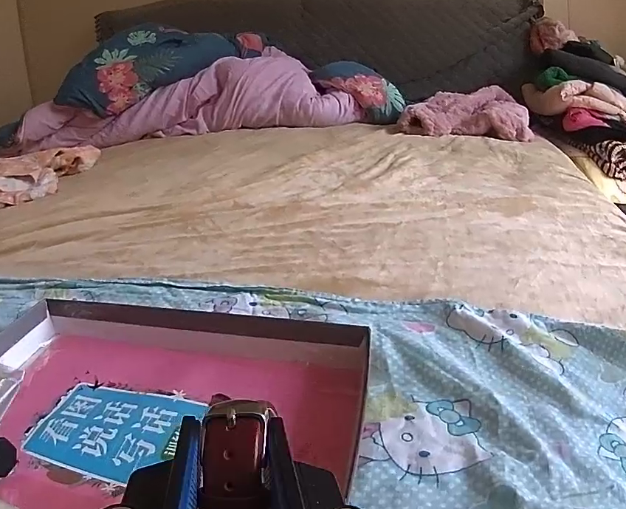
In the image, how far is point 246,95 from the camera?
54.61 inches

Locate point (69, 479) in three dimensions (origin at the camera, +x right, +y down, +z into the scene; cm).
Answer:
(-14.7, 13.6, 22.4)

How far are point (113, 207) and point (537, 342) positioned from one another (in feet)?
2.26

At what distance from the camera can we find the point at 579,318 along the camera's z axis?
41.0cm

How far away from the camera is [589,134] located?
1.27 m

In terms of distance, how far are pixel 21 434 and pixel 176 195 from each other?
582 millimetres

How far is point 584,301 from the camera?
0.44m

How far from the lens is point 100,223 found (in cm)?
66.7

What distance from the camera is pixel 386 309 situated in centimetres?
41.4

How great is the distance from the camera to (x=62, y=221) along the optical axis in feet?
2.30

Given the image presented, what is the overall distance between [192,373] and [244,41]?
5.532 ft

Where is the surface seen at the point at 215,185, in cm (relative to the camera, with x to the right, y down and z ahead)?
(-18.0, -13.3, 84.3)

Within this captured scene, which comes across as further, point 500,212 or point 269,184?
point 269,184

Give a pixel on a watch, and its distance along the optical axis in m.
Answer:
(236, 484), 0.093 m

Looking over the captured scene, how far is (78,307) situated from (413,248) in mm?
393

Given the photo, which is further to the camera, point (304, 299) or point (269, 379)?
point (304, 299)

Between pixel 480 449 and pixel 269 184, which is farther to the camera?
pixel 269 184

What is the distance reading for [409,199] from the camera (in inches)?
28.44
